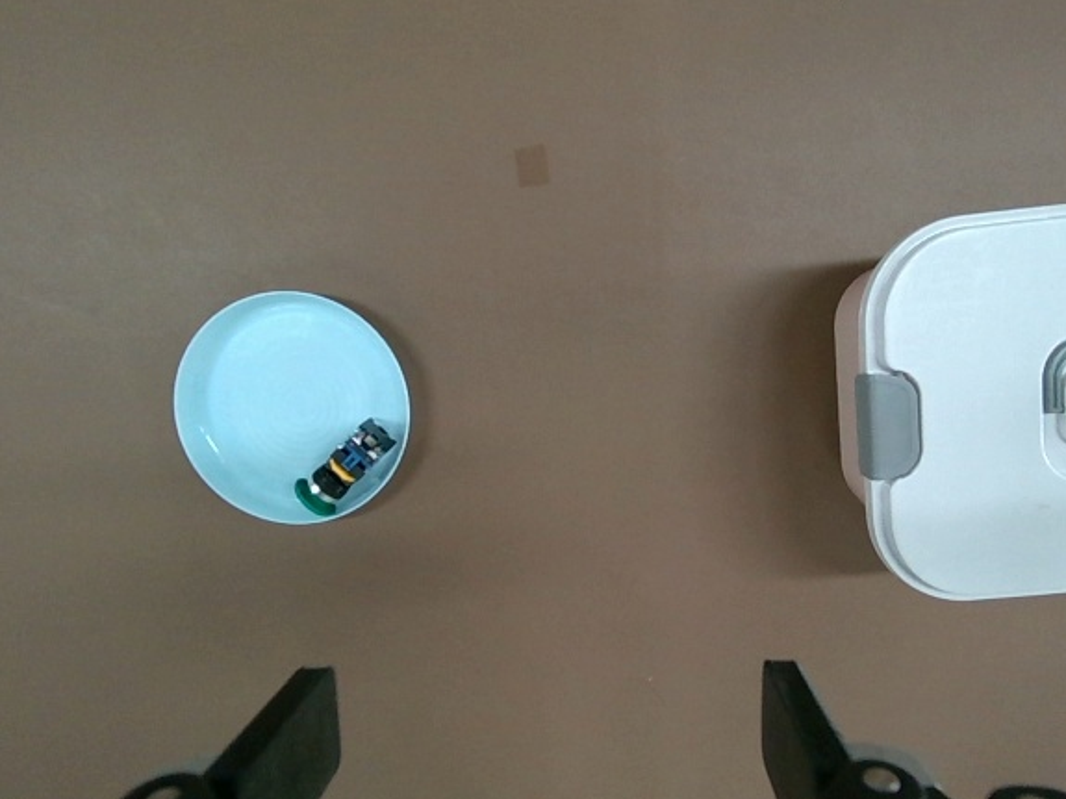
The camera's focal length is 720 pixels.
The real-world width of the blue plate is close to 18.4 centimetres.
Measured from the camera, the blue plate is 57.3 centimetres away.
